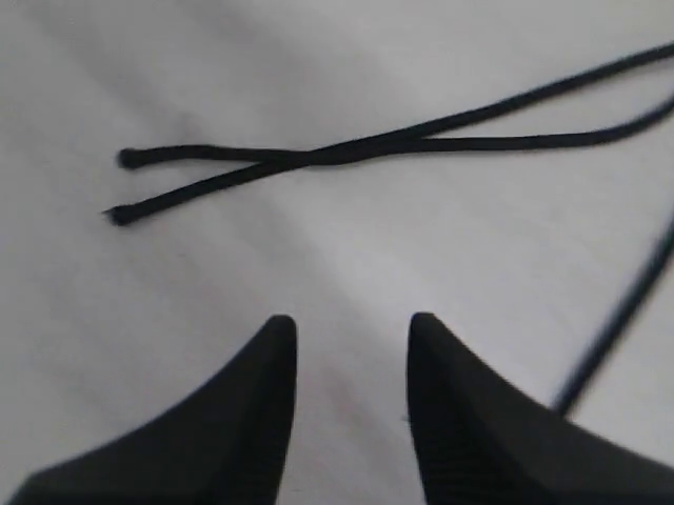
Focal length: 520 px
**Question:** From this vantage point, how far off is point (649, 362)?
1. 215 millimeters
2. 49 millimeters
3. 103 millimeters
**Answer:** 1

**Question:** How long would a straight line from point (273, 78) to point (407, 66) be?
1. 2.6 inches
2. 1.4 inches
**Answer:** 1

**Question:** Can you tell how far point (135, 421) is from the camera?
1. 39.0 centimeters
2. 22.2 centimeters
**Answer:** 2

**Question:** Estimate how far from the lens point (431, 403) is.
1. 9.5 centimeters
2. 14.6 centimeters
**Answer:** 1

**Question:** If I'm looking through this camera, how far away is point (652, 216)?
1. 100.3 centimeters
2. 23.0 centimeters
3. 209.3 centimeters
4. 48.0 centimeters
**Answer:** 2

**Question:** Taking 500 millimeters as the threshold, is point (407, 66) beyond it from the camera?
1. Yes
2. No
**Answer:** 2

